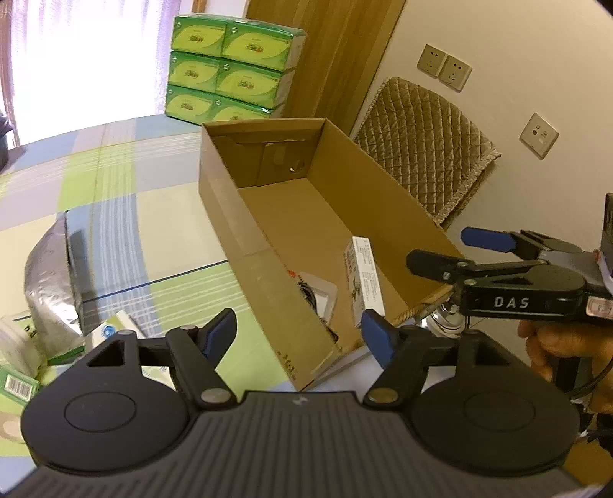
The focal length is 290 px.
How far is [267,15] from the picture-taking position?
1.693 ft

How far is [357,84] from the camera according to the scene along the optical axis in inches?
33.03

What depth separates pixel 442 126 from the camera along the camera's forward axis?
66.2cm

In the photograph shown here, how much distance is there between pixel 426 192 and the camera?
0.737 meters

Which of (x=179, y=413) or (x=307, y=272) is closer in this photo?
(x=179, y=413)

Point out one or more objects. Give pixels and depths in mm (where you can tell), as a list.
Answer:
- white-blue carton (111, 331)
- quilted chair (425, 153): 720 mm
- green barcoded box (17, 383)
- long white carton (364, 280)
- black cable (306, 293)
- silver foil bag (54, 276)

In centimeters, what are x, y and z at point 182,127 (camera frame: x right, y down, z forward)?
(-26.4, -26.2, 56.4)

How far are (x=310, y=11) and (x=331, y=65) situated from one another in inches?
7.88

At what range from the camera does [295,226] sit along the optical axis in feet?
1.477

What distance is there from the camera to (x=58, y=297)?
21.7 cm

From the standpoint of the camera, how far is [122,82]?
1051 mm

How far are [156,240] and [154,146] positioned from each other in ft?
0.817

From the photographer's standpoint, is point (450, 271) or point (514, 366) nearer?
point (514, 366)

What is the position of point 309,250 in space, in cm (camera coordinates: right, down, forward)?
(1.4, 0.9, 42.6)

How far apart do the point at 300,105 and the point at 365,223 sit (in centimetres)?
54.1

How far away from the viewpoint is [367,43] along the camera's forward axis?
2.349 feet

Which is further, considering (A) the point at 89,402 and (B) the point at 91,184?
(B) the point at 91,184

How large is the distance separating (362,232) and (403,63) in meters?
0.669
